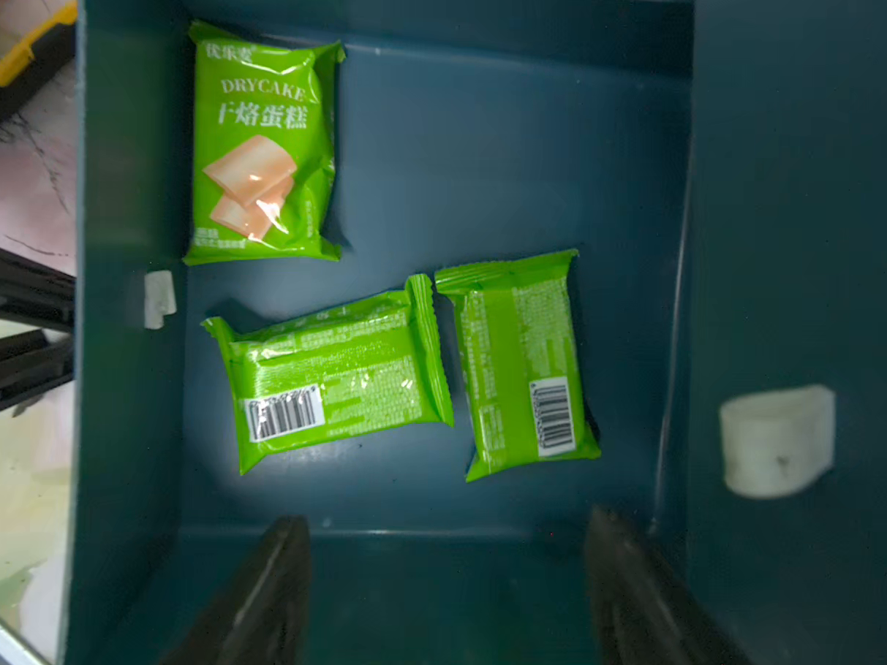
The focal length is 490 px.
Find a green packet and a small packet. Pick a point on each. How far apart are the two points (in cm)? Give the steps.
Green packet: pixel (263, 90), depth ≈ 16.5 cm
Small packet: pixel (341, 373), depth ≈ 17.1 cm
Offset across the image ≈ 9.3 cm
Depth offset = 17.1 − 16.5 = 0.6 cm
Straight-line distance = √(offset across the image² + depth offset²) = √(9.3² + 0.6²) = 9.3 cm
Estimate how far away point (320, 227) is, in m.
0.172
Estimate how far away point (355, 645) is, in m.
0.149
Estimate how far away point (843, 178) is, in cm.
8.8
